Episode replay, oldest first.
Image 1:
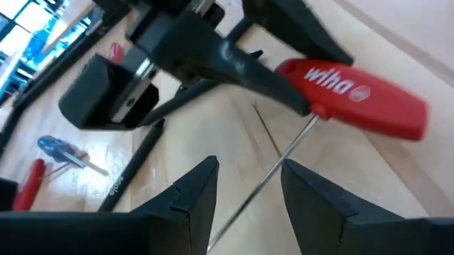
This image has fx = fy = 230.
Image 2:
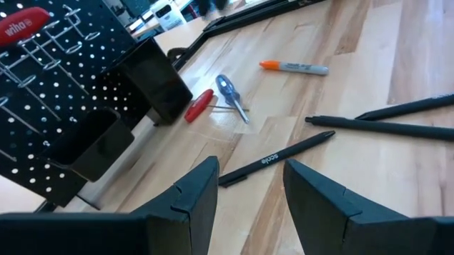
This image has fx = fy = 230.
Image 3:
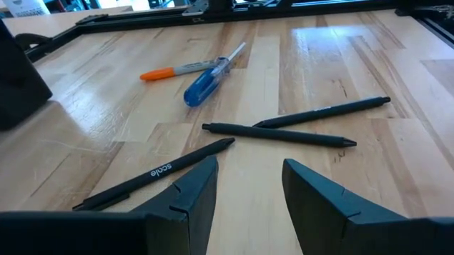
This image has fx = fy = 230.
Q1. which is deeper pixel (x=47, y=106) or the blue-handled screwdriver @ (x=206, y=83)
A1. pixel (x=47, y=106)

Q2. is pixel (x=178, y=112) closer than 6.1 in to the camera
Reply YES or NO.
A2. NO

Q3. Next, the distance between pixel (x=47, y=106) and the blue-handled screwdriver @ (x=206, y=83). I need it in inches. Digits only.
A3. 9

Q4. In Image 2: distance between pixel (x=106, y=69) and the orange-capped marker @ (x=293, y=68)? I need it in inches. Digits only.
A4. 13

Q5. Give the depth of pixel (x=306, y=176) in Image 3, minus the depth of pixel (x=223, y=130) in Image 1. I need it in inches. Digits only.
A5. -4

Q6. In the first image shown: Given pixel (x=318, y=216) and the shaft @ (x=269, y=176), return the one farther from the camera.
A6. shaft @ (x=269, y=176)

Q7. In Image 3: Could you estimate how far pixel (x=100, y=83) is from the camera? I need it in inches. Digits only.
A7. 14

